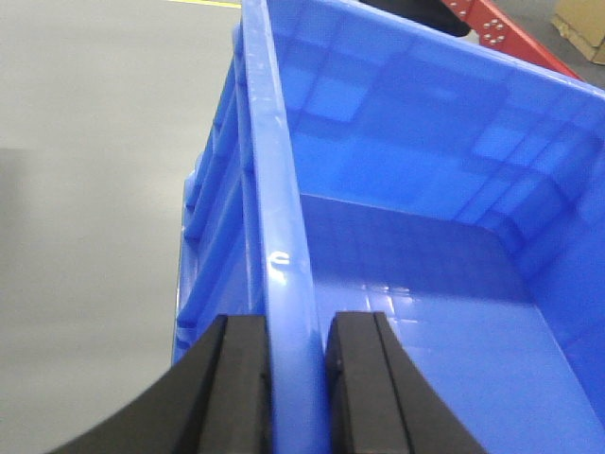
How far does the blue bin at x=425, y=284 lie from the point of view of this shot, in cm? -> The blue bin at x=425, y=284 sits about 39.7 cm away.
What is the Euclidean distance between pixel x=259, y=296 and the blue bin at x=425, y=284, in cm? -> Close to 31.2 cm.
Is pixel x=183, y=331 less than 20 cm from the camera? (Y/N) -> N
